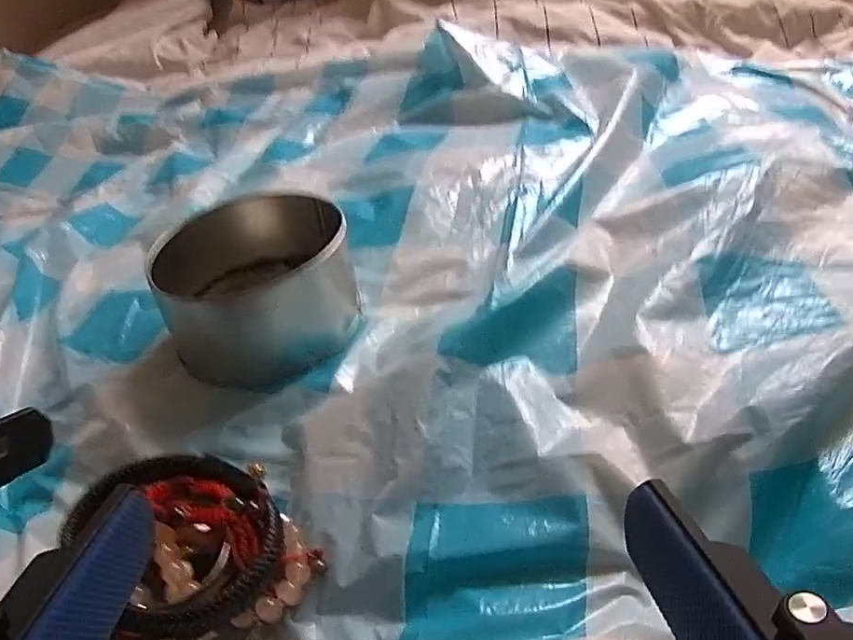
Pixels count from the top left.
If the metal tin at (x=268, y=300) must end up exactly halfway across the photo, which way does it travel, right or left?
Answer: right
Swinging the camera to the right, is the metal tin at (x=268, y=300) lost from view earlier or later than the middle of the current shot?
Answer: earlier
